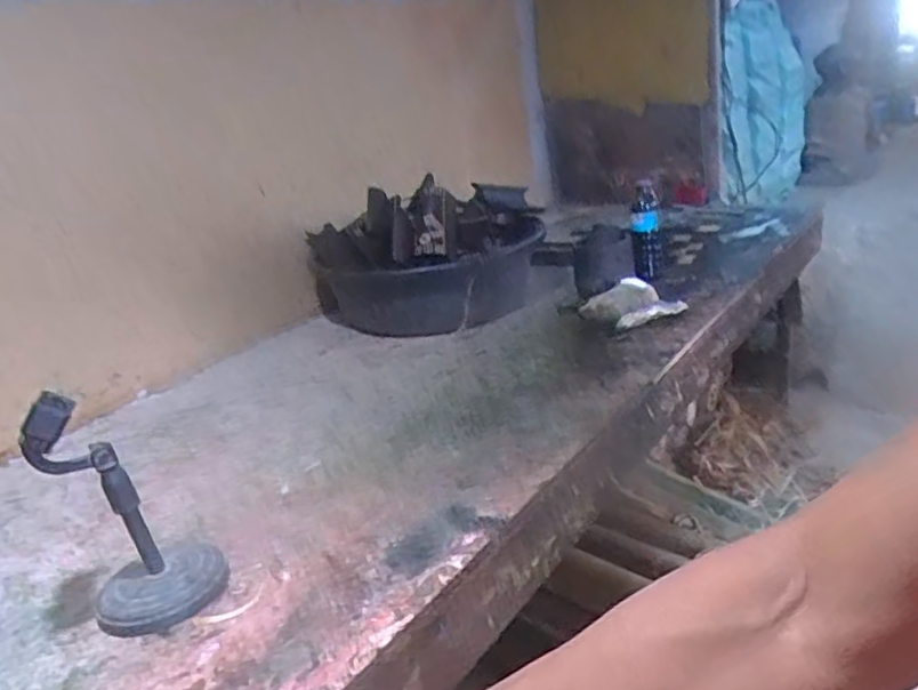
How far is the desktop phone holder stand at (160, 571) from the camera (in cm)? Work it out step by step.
Opposite edges: (24, 419), (206, 606)
True size ≈ 21.8 cm
Size in the image = √((206 - 24)² + (606 - 419)²) = 261 px
Focal length ≈ 710 px
Distance = focal length · true size / size in the image = 710 · 21.8 / 261 = 59.3 cm
